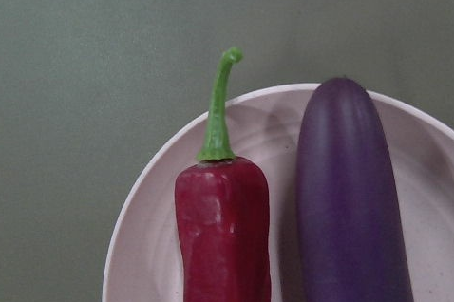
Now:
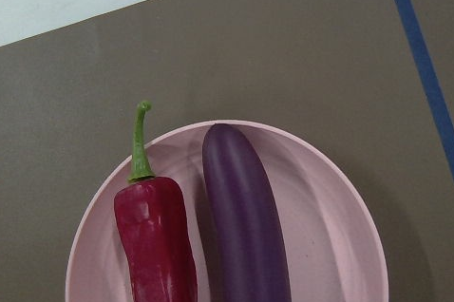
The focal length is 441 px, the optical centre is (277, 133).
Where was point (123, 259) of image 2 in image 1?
[179, 262]
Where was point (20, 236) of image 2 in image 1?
[58, 212]
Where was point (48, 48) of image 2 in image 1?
out of view
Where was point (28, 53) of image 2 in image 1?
out of view
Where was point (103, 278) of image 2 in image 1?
[151, 283]
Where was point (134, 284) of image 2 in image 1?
out of view
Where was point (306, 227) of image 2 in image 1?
[433, 248]
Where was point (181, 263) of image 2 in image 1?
[252, 288]
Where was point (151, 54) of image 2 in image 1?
out of view
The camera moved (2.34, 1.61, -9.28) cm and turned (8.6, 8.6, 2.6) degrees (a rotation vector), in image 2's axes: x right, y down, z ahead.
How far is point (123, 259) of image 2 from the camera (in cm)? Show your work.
Same point in image 1: (179, 262)
Lens distortion: small
Without the rotation = (179, 262) rotated by (-8.6, -8.6, -2.6) degrees = (106, 353)
Disparity in y = 353 - 259 = 94 px
Pixels from centre = 353 - 133 = 220 px
Depth = (focal length · move down - pixels from centre · move ahead) / disparity = (441 · 1.61 - 220 · (-9.28)) / 94 = (710.01 - (-2041.6)) / 94 = 2751.61 / 94 = 29.3 cm
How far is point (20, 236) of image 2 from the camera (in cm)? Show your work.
Same point in image 1: (58, 212)
Lens distortion: small
Without the rotation = (58, 212) rotated by (-8.6, -8.6, -2.6) degrees = (-38, 307)
Disparity in y = 307 - 236 = 71 px
Pixels from centre = 307 - 133 = 174 px
Depth = (focal length · move down - pixels from centre · move ahead) / disparity = (441 · 1.61 - 174 · (-9.28)) / 71 = (710.01 - (-1614.72)) / 71 = 2324.73 / 71 = 32.7 cm
